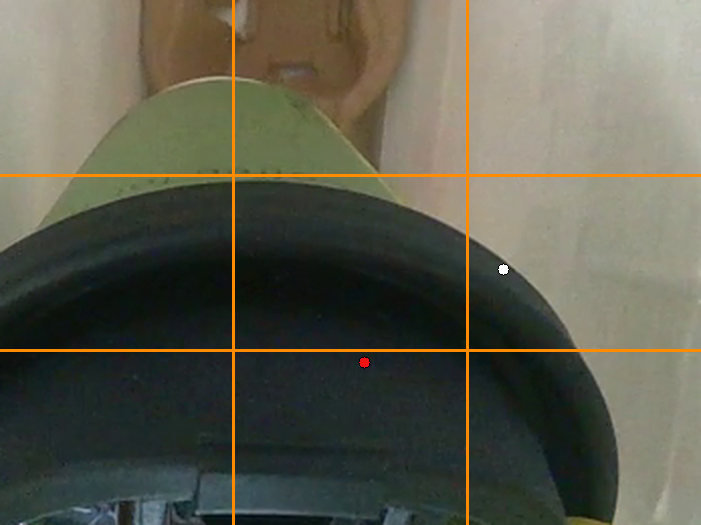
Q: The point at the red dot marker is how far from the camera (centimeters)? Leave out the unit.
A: 7.5
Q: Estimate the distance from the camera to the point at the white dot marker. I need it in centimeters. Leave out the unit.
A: 8.6
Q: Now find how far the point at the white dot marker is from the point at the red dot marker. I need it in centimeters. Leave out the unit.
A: 2.0
